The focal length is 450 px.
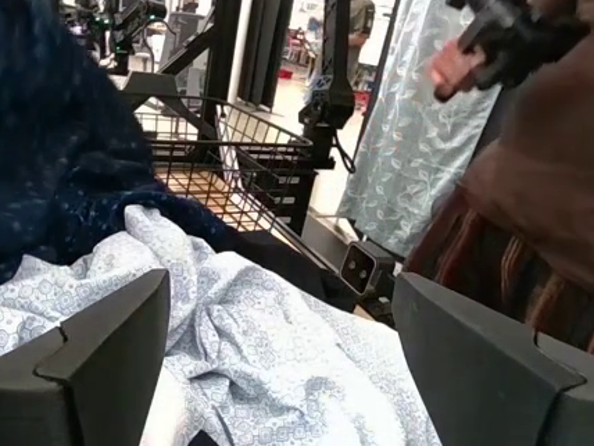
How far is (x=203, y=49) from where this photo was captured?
0.804 meters

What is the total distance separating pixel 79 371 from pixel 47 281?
21.1 cm

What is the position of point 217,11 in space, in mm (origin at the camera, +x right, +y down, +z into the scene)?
(-140, -368, 770)

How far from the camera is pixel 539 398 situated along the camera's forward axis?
0.066 m

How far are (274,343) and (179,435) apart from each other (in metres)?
0.107

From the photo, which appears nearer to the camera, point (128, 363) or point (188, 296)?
point (128, 363)

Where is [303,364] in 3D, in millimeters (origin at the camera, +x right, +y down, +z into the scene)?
(3, 91, 291)

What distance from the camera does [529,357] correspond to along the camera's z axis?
69 mm

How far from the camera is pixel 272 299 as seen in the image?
335 millimetres

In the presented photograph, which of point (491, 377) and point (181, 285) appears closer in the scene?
point (491, 377)

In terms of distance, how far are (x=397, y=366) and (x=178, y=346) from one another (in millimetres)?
184

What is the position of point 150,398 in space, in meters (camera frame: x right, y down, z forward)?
(-0.029, 0.035, 0.086)

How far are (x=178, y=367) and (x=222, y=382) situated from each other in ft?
0.095

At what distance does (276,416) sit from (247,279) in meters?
0.104

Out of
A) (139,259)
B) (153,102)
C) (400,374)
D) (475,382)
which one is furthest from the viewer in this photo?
(153,102)

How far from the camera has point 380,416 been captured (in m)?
0.261

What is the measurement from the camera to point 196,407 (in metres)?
0.221

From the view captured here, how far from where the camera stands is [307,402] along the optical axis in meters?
0.265

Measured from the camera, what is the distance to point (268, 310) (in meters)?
0.328

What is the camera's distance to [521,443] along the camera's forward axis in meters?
0.070

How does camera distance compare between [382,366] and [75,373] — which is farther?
[382,366]

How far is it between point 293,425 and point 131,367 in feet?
0.655

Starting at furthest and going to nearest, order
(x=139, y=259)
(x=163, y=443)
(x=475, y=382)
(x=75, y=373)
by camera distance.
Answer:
1. (x=139, y=259)
2. (x=163, y=443)
3. (x=475, y=382)
4. (x=75, y=373)
